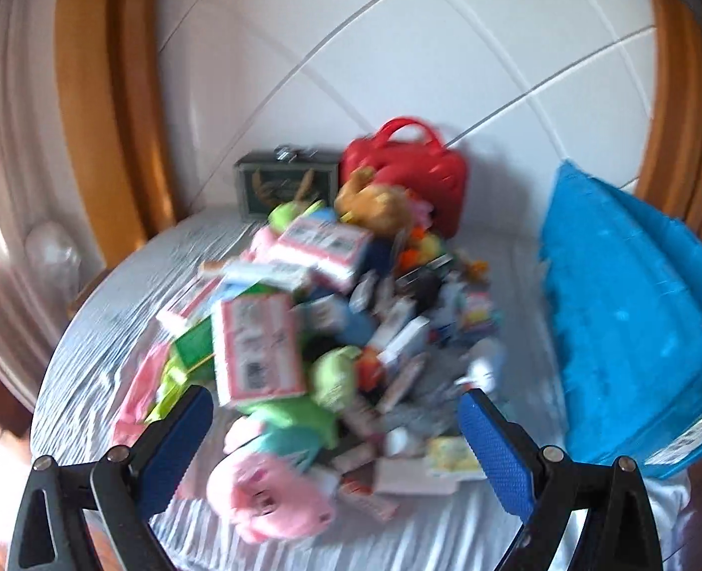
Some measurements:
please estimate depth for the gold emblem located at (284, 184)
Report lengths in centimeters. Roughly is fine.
Approximately 72 centimeters.
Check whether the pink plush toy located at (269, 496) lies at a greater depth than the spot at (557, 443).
No.
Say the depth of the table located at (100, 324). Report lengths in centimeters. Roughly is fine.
Roughly 47 centimeters.
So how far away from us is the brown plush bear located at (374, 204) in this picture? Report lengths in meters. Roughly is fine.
Depth: 0.48 meters.
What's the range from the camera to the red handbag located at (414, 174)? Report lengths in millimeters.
Its depth is about 619 millimeters.
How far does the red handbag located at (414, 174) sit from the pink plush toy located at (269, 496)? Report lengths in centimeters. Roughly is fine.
Looks like 62 centimeters.
